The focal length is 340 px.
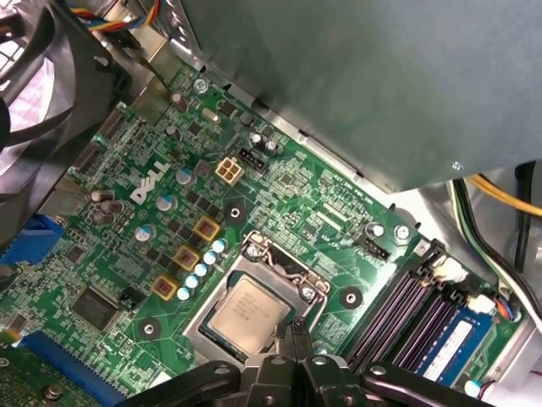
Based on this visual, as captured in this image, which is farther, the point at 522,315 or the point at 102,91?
the point at 522,315

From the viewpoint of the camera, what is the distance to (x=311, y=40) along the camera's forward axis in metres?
0.103

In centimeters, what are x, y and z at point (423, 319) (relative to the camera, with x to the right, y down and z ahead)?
(7.7, 5.6, 16.7)

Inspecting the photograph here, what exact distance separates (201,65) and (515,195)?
193 millimetres

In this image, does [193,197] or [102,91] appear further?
[193,197]

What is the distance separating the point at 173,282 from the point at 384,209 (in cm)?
11.6

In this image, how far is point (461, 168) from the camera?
0.365 ft

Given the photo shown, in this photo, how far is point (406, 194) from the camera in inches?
7.40

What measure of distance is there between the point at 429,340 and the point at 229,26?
0.556 feet

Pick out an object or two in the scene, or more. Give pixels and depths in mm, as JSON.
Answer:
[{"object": "cpu", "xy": [246, 316], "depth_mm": 169}, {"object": "green motherboard", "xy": [279, 196], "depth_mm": 178}, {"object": "metal-framed socket", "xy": [279, 262], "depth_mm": 174}]

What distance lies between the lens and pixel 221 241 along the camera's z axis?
170 mm

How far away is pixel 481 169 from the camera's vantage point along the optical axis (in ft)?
0.341

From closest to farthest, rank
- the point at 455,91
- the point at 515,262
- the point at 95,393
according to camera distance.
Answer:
the point at 455,91
the point at 95,393
the point at 515,262

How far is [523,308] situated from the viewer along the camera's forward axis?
17.2 centimetres

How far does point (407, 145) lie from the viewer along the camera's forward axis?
0.402 ft

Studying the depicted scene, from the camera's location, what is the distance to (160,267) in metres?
0.176

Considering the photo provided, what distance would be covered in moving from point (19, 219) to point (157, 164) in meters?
0.070

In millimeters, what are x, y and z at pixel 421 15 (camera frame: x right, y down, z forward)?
(31, -39, 68)
